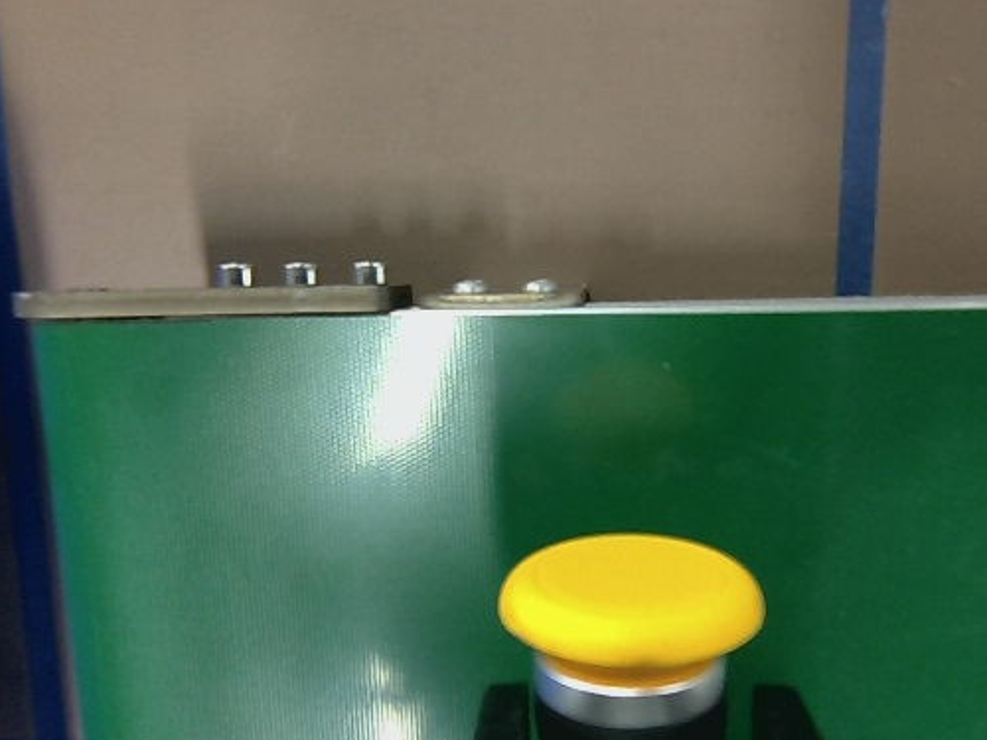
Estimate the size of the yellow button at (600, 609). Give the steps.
Actual size ≈ 4.0 cm
Opposite edges: (500, 609), (764, 609)
Apparent size = 764 − 500 = 264 px
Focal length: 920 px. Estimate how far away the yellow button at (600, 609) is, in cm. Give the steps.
Depth = focal length × actual size / apparent size = 920 × 4.0 / 264 = 13.9 cm
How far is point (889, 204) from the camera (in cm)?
24.9
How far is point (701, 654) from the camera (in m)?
0.131
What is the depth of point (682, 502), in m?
0.195
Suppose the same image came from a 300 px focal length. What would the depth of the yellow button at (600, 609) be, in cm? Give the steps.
Depth = focal length × actual size / apparent size = 300 × 4.0 / 264 = 4.5 cm
